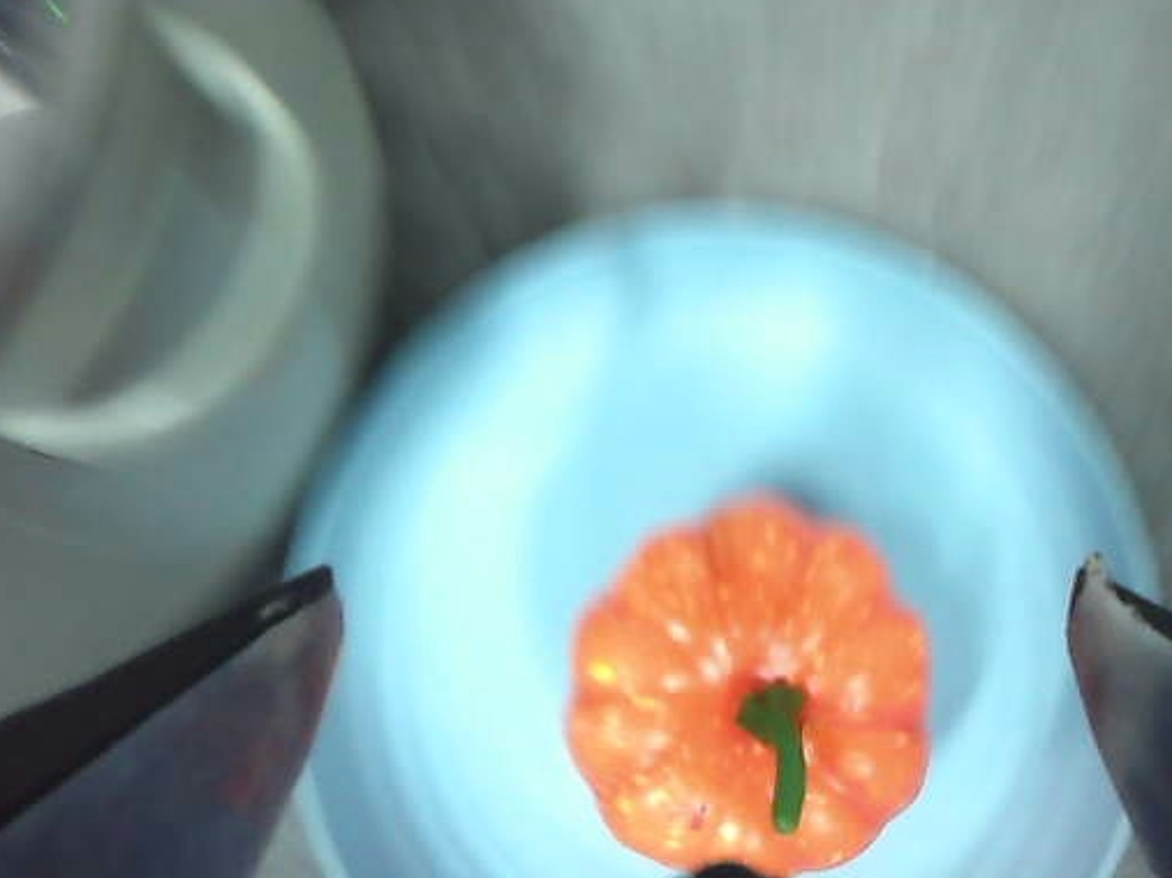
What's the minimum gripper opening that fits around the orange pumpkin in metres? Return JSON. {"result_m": 0.072}
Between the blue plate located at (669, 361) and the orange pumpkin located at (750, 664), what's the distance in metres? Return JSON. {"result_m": 0.099}
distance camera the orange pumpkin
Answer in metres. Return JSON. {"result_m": 0.207}
